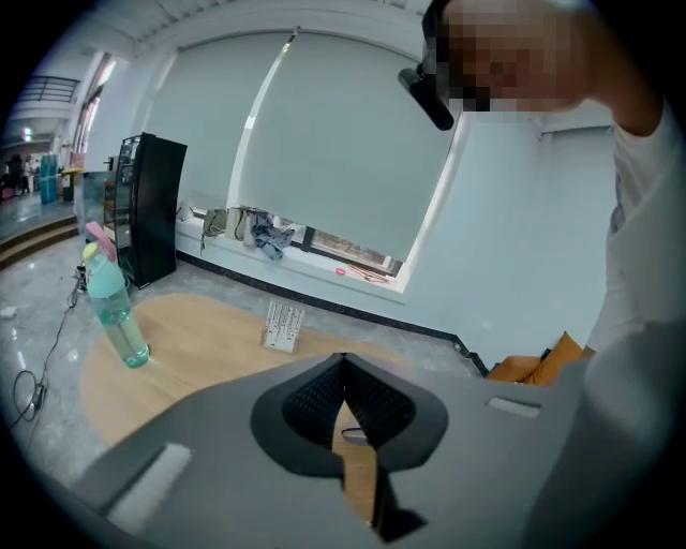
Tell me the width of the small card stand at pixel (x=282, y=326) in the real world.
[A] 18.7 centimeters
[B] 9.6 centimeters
B
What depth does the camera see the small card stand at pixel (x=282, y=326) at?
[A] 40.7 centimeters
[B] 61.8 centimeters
A
